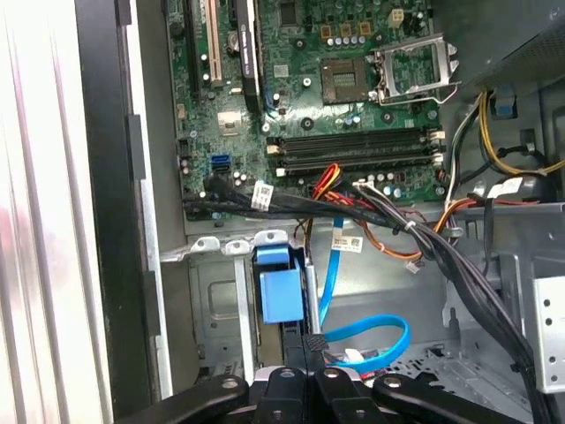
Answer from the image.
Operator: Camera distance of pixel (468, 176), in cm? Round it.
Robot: 34
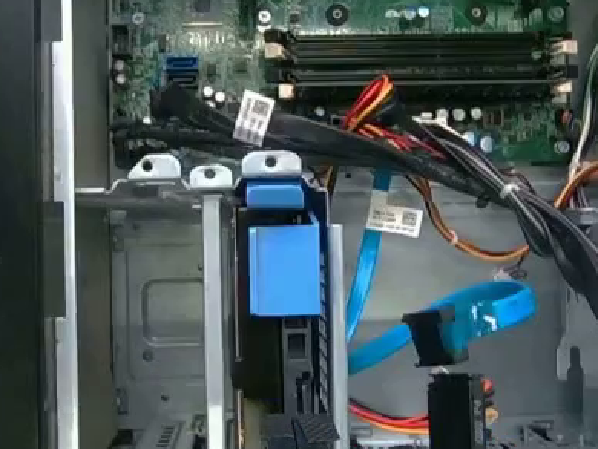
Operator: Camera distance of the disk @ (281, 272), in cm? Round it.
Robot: 18
